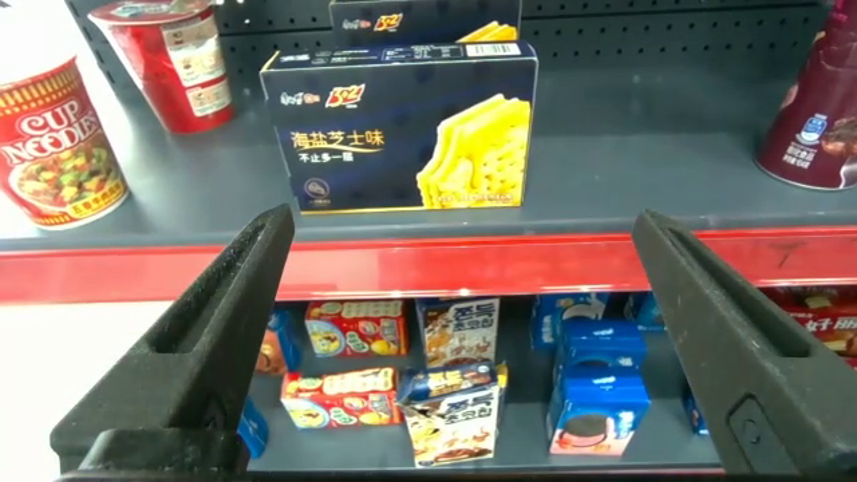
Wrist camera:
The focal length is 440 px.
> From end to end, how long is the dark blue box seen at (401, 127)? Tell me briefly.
0.157 m end to end.
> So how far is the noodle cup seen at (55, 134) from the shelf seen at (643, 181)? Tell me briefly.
They're about 0.415 m apart.
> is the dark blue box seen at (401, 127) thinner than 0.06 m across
no
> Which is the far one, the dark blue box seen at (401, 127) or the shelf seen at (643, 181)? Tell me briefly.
My answer is the shelf.
